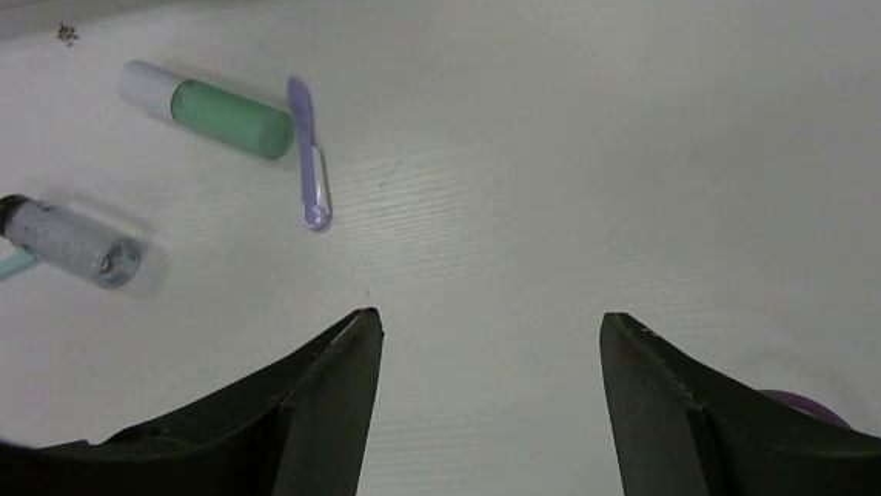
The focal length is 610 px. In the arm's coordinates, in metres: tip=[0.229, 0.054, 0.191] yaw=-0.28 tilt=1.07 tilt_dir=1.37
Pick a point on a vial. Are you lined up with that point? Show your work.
Vial: pixel (74, 239)
Spot straight below the gripper: (539, 348)
Error right in the picture ≈ -0.277 m
Error up in the picture ≈ 0.064 m
Picture right, in the arm's axes = (cos(yaw), sin(yaw)) = (cos(-0.28), sin(-0.28)) = (0.961, -0.276)
Picture up, in the arm's axes = (-sin(yaw), cos(yaw)) = (0.276, 0.961)
Move = error right * picture right + error up * picture up = -0.277 * (0.961, -0.276) + 0.064 * (0.276, 0.961) = (-0.249, 0.138) m
Goal = tip + move = (0.229, 0.054) + (-0.249, 0.138) = (-0.020, 0.192) m
Length of the move = sqrt((-0.249)^2 + 0.138^2) = 0.285 m
Lined up (within 0.02 m)? 0.285 >= 0.02, so no
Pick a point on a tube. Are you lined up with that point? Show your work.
Tube: pixel (216, 111)
Spot straight below the gripper: (539, 348)
Error right in the picture ≈ -0.191 m
Error up in the picture ≈ 0.141 m
Picture right, in the arm's axes = (cos(yaw), sin(yaw)) = (cos(-0.28), sin(-0.28)) = (0.961, -0.276)
Picture up, in the arm's axes = (-sin(yaw), cos(yaw)) = (0.276, 0.961)
Move = error right * picture right + error up * picture up = -0.191 * (0.961, -0.276) + 0.141 * (0.276, 0.961) = (-0.145, 0.188) m
Goal = tip + move = (0.229, 0.054) + (-0.145, 0.188) = (0.084, 0.242) m
Length of the move = sqrt((-0.145)^2 + 0.188^2) = 0.237 m
Lined up (within 0.02 m)? 0.237 >= 0.02, so no
